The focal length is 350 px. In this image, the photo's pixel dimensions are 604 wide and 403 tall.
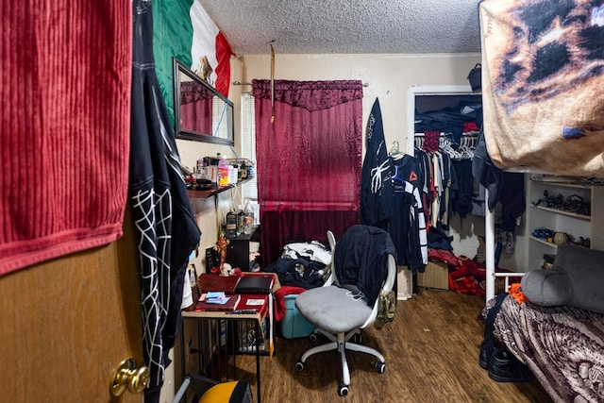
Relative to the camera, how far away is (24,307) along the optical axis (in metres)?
0.50

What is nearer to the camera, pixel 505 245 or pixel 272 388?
pixel 272 388

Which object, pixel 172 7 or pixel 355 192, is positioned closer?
pixel 172 7

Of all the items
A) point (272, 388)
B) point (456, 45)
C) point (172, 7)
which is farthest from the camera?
point (456, 45)

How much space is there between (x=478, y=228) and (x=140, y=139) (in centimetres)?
438

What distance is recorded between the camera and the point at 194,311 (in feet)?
5.96

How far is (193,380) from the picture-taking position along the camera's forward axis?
1.81 m

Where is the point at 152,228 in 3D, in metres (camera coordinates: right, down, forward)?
(-0.33, 0.06, 0.76)

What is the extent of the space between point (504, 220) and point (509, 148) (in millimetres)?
2161

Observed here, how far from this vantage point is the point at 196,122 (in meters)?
2.23

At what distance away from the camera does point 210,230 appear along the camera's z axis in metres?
2.53

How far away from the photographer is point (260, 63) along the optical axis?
3.34 metres

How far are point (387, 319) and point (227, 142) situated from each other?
6.22ft

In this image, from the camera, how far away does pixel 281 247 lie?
339 centimetres

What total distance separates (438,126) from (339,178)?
1528 millimetres

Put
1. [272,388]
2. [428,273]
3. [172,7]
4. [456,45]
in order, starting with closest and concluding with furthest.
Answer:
1. [172,7]
2. [272,388]
3. [456,45]
4. [428,273]

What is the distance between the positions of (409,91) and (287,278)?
7.02 feet

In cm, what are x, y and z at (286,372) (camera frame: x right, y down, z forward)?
(-11, 117, 237)

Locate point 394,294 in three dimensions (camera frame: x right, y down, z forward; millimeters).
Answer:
(622, 631, 2348)

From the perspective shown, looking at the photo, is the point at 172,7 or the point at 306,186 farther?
the point at 306,186

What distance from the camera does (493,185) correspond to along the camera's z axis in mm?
2387

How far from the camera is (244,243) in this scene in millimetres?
2664

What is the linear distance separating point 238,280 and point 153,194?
1.55m
